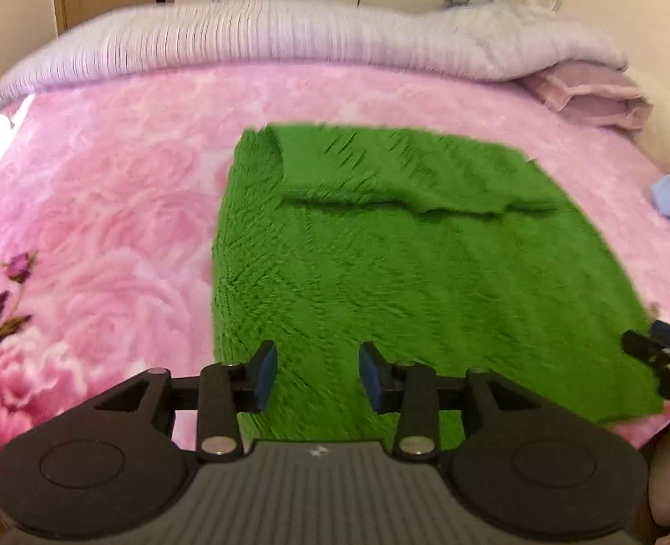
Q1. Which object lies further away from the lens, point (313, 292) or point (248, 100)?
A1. point (248, 100)

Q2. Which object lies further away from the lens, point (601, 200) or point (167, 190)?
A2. point (601, 200)

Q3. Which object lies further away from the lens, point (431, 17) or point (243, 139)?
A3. point (431, 17)

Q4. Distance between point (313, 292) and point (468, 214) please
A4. 0.174 meters

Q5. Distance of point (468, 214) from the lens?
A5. 0.298 meters

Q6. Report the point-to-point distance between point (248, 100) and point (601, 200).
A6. 0.628 meters

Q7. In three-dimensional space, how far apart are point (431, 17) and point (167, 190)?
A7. 1.275 meters

